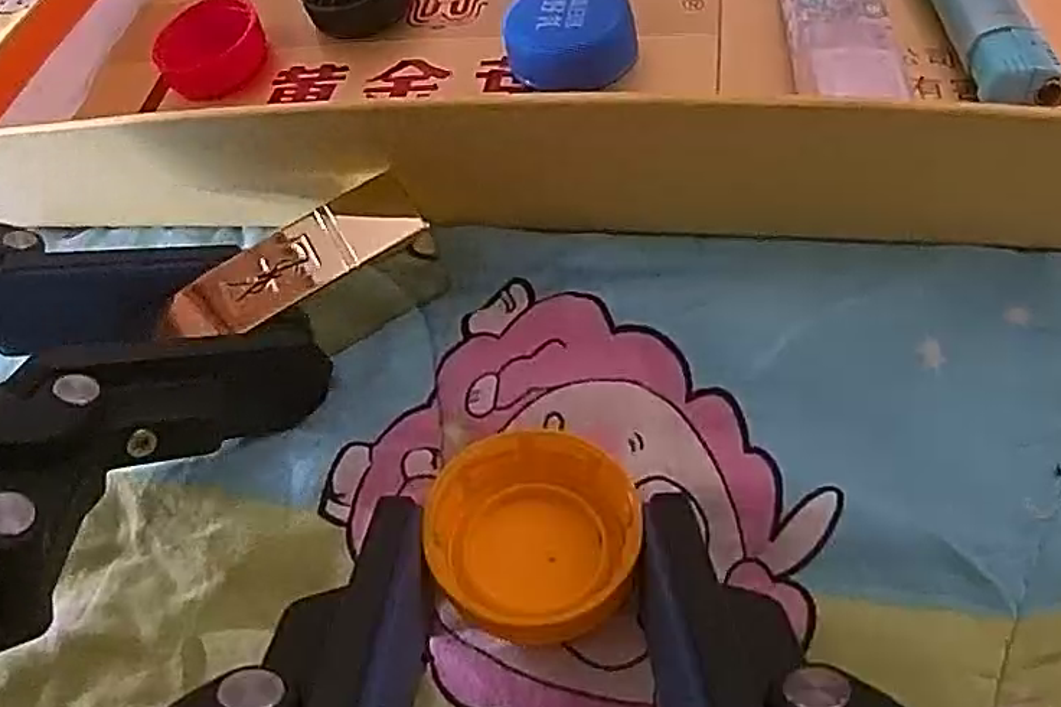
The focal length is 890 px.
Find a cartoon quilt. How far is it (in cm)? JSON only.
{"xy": [1048, 436], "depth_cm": 12.5}
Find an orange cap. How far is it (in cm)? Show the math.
Location: (535, 557)
Edges: (531, 427), (531, 647)
Apparent size = 647 - 427 = 220 px
Actual size ≈ 3.1 cm
Distance = focal length × actual size / apparent size = 890 × 3.1 / 220 = 12.5 cm
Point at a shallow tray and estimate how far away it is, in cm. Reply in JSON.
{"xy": [692, 179], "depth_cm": 15.2}
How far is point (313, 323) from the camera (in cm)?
15.3
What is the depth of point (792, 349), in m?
0.142
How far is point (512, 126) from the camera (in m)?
0.149
